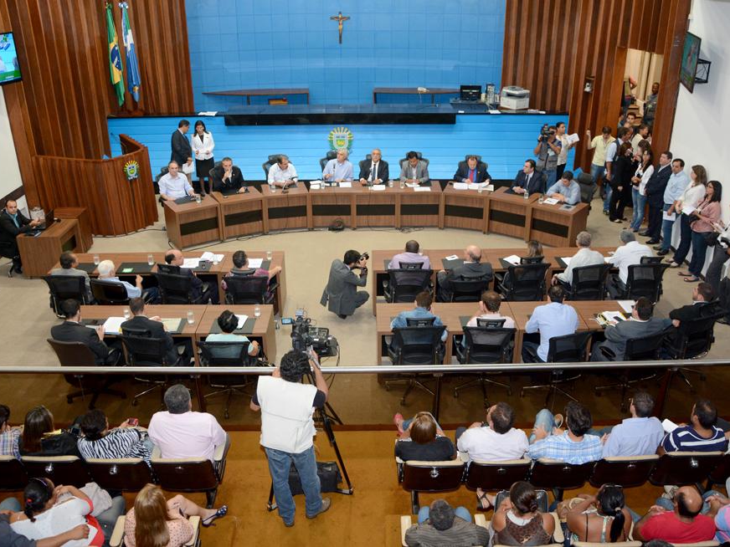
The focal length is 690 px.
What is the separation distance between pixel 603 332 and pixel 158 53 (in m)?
11.6

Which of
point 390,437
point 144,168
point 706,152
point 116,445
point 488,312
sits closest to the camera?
point 116,445

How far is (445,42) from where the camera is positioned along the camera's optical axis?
15890mm

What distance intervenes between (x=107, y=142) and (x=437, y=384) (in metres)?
10.8

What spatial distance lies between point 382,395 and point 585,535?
212cm

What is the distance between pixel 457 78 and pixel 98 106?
26.2 feet

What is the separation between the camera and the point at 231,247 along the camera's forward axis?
37.4 feet

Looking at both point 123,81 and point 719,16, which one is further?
point 123,81

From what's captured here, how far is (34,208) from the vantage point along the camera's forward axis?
11043 mm

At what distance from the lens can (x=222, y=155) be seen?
46.1 feet

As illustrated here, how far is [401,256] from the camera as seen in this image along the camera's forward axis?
8767 millimetres

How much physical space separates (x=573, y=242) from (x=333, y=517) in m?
7.36

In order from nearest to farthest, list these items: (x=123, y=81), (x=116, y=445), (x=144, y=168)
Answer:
(x=116, y=445) < (x=144, y=168) < (x=123, y=81)

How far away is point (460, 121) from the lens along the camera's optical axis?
13.9 m

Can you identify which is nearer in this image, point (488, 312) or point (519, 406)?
point (519, 406)

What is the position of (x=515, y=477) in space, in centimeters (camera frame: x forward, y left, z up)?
(486, -106, -144)

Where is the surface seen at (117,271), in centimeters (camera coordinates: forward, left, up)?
(886, 319, 3)

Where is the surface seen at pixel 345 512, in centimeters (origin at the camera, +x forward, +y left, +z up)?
(514, 15, -179)

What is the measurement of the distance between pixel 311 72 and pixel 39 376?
11.8 m

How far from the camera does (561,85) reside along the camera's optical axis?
14844 mm

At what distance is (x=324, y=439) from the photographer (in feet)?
18.7

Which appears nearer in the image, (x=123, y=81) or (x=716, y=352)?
(x=716, y=352)

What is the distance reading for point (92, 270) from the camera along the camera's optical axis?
8823 millimetres
